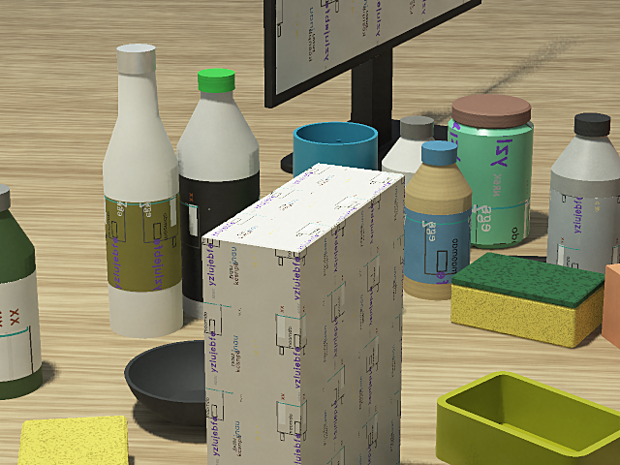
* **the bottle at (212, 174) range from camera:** 130 cm
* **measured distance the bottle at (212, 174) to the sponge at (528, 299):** 27 cm
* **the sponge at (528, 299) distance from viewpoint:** 129 cm
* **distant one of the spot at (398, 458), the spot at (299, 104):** the spot at (299, 104)
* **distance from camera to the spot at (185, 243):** 133 cm
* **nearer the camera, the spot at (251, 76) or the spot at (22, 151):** the spot at (22, 151)
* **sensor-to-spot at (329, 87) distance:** 208 cm
